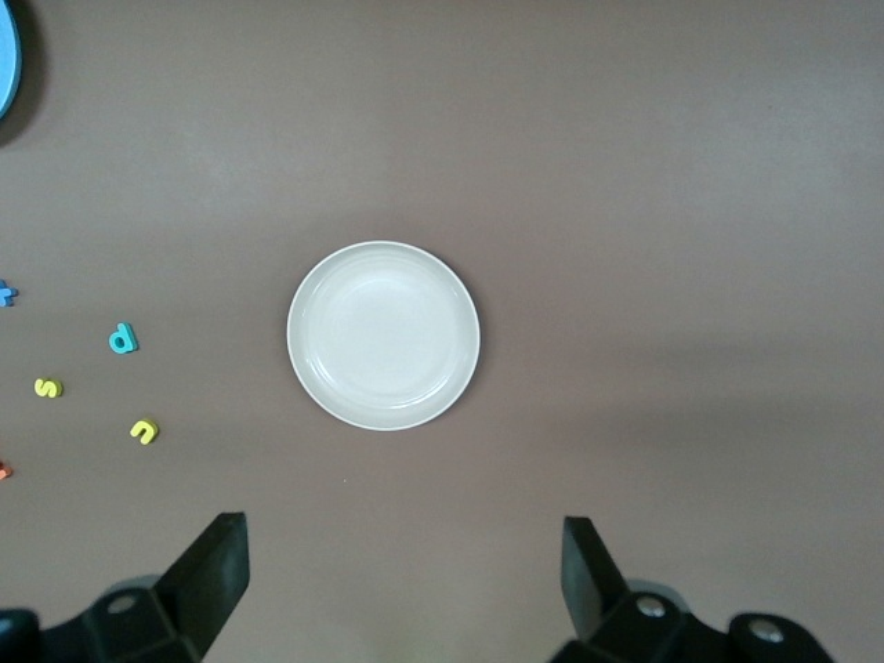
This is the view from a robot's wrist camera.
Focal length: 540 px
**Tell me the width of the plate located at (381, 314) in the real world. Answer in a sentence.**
It measures about 19.9 cm.

